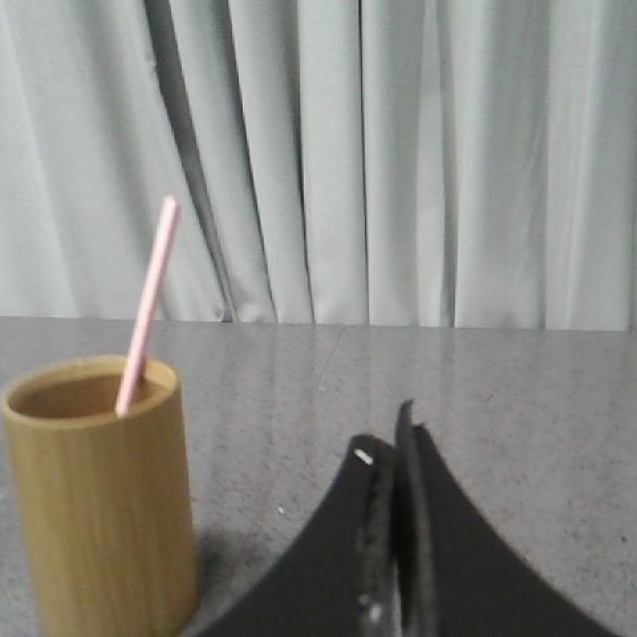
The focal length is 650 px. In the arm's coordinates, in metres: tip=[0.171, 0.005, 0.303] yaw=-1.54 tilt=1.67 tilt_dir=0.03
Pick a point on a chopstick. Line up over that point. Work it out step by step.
Chopstick: at (146, 305)
Spot straight below the gripper: below the image
Offset right in the image ≈ -0.133 m
Offset up in the image ≈ 0.238 m
Image right, in the arm's axes = (cos(yaw), sin(yaw)) = (cos(-1.54), sin(-1.54)) = (0.031, -1.000)
Image up, in the arm's axes = (-sin(yaw), cos(yaw)) = (1.000, 0.031)
Move = offset right · image right + offset up · image up = -0.133 · (0.031, -1.000) + 0.238 · (1.000, 0.031) = (0.234, 0.140) m
New position = tip + move = (0.171, 0.005) + (0.234, 0.140) = (0.405, 0.145) m
Length of the move = √(0.234² + 0.140²) = 0.273 m
Lined up before the move (within 0.02 m)? 0.273 ≥ 0.02, so no
